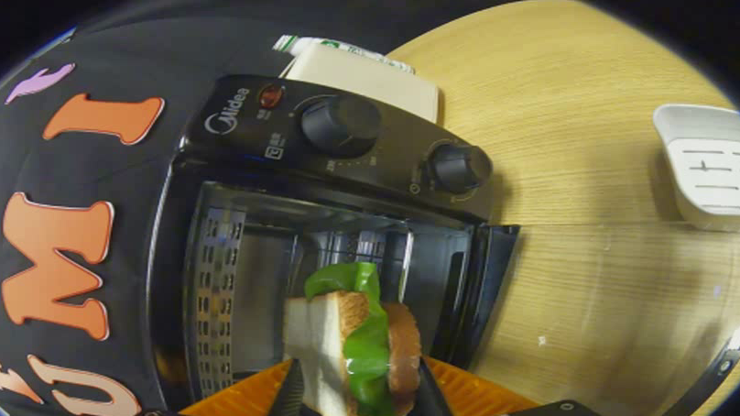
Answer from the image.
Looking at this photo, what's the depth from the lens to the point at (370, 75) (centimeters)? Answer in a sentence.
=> From the viewpoint of this photo, the point at (370, 75) is 24.7 cm away.
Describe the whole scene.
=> A gripper with orange parts holds a sandwich of bread and a green leafy filling in front of an open black toaster oven. The oven sits by a light wood surface with a white slotted item on it. Orange and pink letters decorate a black surface on the other side.
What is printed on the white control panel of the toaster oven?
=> The control panel is actually black, and it has the brand name Midea on it.
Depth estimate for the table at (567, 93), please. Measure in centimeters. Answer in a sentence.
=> The camera sees the table at (567, 93) at a depth of 17.7 cm.
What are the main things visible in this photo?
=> Toaster oven, sandwich, gripper, wooden surface, decorative letters, white slotted item
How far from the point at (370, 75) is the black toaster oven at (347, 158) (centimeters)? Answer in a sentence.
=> The black toaster oven at (347, 158) and the point at (370, 75) are 15.4 cm apart.
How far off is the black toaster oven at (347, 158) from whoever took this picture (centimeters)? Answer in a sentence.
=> The distance from the camera to the black toaster oven at (347, 158) comes out to 14.1 cm.
